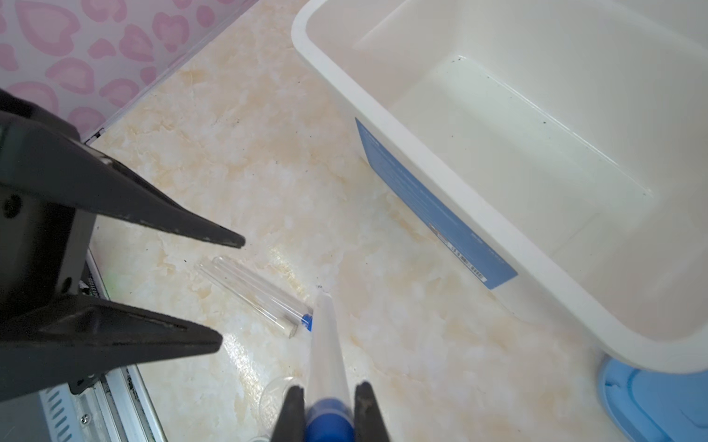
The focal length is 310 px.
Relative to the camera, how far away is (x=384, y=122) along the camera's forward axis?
217 mm

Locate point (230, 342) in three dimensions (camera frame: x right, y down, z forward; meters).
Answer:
(-0.147, 0.135, 0.358)

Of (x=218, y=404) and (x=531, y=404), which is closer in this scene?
(x=531, y=404)

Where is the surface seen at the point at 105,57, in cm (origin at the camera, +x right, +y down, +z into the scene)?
(-42.4, -26.1, 49.9)

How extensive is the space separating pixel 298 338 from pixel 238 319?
0.079 meters

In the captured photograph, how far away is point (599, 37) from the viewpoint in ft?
0.980

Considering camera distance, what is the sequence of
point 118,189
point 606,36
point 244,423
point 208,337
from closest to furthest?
point 118,189 → point 208,337 → point 606,36 → point 244,423

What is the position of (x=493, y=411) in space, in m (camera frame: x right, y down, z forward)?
(0.129, 0.168, 0.306)

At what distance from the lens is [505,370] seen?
31.5cm

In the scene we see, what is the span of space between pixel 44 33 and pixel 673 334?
2.421ft

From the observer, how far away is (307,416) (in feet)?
0.265

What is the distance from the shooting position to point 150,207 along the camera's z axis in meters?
0.110

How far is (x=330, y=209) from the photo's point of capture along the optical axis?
39.3 cm

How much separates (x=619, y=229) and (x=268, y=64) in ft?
1.583

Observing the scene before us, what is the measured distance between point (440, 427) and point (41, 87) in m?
0.723

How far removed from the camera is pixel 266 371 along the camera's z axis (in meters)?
0.343

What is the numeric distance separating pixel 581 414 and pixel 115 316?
1.212ft

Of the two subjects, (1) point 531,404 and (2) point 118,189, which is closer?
(2) point 118,189

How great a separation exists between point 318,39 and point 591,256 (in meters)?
0.325

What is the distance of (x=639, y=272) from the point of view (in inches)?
9.98

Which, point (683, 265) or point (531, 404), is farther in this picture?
point (531, 404)

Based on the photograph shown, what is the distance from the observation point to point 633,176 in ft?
1.134

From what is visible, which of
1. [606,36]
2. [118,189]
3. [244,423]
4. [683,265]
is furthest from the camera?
[244,423]
